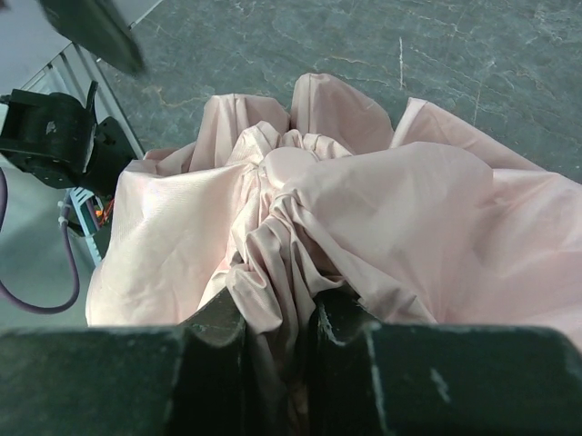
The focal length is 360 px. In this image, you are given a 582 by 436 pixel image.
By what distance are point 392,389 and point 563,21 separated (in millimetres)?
459

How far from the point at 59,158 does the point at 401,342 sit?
0.40 metres

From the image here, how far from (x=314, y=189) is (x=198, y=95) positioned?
0.43 m

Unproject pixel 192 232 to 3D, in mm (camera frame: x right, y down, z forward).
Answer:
(-40, 5, 147)

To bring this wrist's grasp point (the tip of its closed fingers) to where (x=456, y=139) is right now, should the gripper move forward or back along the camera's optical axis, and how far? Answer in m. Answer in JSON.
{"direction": "forward", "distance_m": 0.059}

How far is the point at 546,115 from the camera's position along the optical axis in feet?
1.08

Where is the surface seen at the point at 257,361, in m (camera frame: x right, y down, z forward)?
(-0.007, 0.032, 0.079)

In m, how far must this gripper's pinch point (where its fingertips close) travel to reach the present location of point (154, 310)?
0.06

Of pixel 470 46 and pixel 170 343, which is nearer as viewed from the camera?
pixel 170 343

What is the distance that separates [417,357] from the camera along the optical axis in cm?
3.3

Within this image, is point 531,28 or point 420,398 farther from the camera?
point 531,28

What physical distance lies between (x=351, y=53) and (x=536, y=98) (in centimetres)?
19.8

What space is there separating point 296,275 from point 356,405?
0.161 feet

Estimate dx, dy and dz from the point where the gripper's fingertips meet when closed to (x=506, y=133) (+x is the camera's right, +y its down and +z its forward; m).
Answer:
(0.209, -0.100, 0.187)

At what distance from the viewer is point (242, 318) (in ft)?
0.27

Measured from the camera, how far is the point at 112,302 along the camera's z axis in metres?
0.17

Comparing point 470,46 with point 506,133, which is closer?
point 506,133

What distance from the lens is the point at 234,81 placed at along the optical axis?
46.6 centimetres

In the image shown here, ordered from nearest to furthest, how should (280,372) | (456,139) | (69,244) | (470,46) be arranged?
1. (280,372)
2. (456,139)
3. (470,46)
4. (69,244)

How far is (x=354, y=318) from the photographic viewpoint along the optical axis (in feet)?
0.27

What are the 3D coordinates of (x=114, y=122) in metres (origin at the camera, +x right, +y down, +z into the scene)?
(-0.249, -0.138, 0.502)

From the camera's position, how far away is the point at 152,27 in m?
0.55

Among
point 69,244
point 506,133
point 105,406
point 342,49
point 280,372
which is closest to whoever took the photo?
point 105,406

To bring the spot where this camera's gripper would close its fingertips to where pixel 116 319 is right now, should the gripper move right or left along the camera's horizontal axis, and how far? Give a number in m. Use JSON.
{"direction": "left", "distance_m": 0.078}

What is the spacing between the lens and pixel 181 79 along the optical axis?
500mm

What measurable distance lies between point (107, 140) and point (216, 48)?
197mm

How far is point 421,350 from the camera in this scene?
33 millimetres
